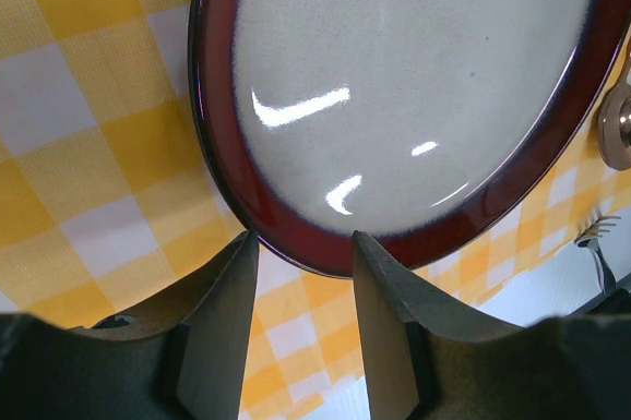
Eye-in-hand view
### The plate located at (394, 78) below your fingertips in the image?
no

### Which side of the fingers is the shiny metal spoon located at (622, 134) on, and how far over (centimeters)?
right: 19.6

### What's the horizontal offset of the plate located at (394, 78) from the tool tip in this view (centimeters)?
right: 3.5

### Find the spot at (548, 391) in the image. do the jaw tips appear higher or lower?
higher

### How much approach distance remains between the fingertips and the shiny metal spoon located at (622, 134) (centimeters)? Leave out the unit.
11.3

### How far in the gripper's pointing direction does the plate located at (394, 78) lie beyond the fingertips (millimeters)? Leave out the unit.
58

